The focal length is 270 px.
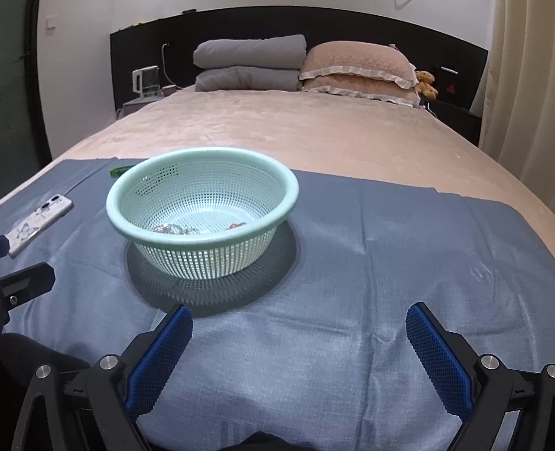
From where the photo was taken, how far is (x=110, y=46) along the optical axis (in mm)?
1567

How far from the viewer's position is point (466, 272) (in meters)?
0.257

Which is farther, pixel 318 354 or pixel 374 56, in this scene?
pixel 374 56

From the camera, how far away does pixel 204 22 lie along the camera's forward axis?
1.455m

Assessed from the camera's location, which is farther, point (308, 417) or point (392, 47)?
point (392, 47)

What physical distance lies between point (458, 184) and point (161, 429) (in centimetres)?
58.9

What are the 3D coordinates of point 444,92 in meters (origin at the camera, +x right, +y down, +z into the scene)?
(1.152, -0.948, 1.452)

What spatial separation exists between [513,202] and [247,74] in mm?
1347

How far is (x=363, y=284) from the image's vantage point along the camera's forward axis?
0.831 ft

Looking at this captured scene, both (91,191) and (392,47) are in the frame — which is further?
(392,47)

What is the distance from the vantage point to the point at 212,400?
0.533 feet

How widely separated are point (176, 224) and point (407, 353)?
293mm

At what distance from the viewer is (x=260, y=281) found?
257mm

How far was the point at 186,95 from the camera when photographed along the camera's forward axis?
121.8 centimetres

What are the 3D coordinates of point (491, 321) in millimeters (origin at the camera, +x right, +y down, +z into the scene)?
(220, 99, 200)

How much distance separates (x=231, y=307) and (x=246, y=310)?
0.014 m

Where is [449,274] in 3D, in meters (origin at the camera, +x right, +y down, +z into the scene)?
(0.194, 0.056, 0.257)

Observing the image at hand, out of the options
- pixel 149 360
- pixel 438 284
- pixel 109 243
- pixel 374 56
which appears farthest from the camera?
pixel 374 56

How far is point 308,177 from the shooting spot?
0.433 m

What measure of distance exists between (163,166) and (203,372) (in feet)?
0.840

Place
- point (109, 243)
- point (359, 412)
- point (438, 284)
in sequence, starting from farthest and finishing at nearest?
point (109, 243), point (438, 284), point (359, 412)

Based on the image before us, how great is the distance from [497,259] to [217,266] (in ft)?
1.146

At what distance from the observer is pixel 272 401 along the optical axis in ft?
0.538
